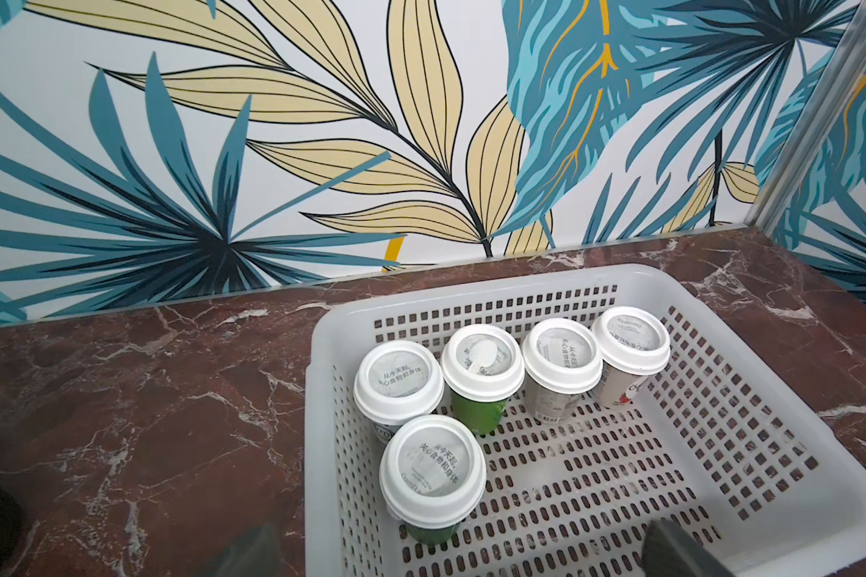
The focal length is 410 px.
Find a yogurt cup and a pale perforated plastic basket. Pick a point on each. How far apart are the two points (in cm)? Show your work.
Yogurt cup: pixel (400, 377), depth ≈ 33.7 cm
Pale perforated plastic basket: pixel (718, 455), depth ≈ 35.8 cm
Offset across the image ≈ 28.2 cm
Depth offset = 35.8 - 33.7 = 2.1 cm
Total distance = √(offset across the image² + depth offset²) = √(28.2² + 2.1²) = 28.3 cm
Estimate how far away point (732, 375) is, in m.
0.35
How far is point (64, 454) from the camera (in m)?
0.35
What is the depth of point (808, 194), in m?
0.70
